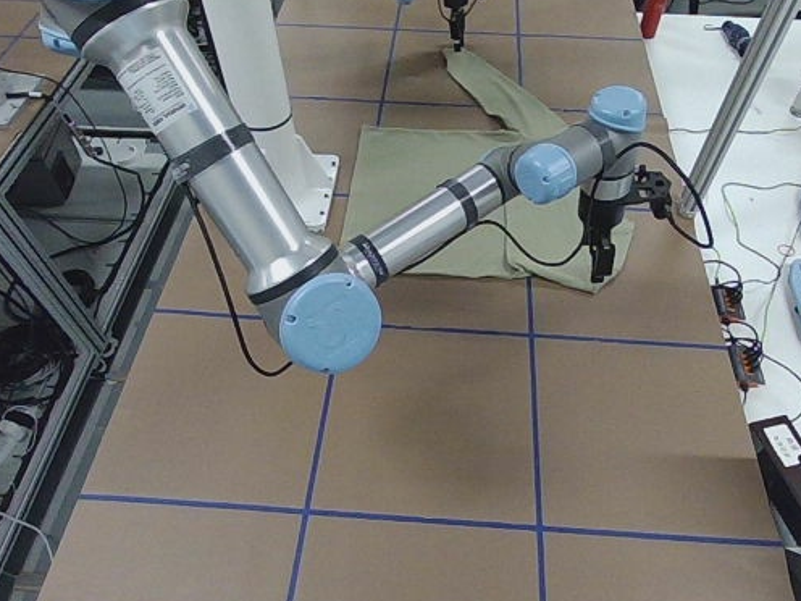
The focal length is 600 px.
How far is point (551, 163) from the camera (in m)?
0.78
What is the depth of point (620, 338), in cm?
123.6
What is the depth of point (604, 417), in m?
1.13
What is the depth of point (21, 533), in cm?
178.8
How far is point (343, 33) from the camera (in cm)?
195.2
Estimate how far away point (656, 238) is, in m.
1.40
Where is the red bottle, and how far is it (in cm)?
(658, 0), 200.9 cm
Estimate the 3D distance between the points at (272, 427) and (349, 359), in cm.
50.0
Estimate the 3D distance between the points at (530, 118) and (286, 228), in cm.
123.4
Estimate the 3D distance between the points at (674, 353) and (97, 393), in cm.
192.5
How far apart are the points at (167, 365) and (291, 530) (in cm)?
43.9
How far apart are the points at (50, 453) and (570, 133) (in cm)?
188.0
